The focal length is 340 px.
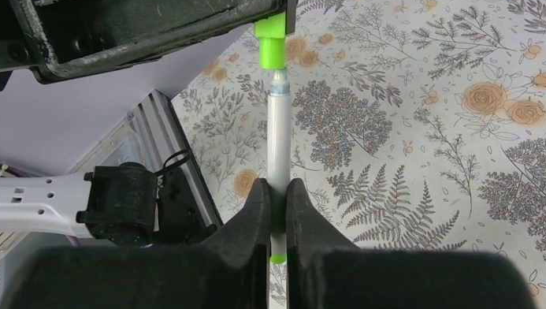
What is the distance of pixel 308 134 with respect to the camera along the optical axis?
0.449 m

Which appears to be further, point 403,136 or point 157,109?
point 157,109

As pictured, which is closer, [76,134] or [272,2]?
[272,2]

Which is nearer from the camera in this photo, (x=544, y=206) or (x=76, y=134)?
(x=544, y=206)

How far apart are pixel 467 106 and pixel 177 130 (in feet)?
1.490

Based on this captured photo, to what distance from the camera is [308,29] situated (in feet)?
1.723

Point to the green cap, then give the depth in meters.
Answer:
(271, 26), 0.111 meters

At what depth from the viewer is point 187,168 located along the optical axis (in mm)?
533

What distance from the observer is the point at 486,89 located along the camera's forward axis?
35.3cm

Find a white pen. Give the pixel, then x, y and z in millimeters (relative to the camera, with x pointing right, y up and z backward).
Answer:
[277,140], at (2, 5, -129)

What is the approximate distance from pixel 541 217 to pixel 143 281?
35.8 cm

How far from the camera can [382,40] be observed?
0.446 metres

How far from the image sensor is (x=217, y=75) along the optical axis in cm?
59.5

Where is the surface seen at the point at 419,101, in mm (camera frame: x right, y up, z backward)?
(170, 62, -388)

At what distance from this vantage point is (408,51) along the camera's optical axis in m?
0.420

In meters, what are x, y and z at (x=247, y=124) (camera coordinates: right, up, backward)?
(-0.039, 0.046, -0.513)

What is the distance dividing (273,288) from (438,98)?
1.169 feet

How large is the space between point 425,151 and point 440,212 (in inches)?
2.63

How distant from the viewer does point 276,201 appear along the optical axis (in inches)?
4.46
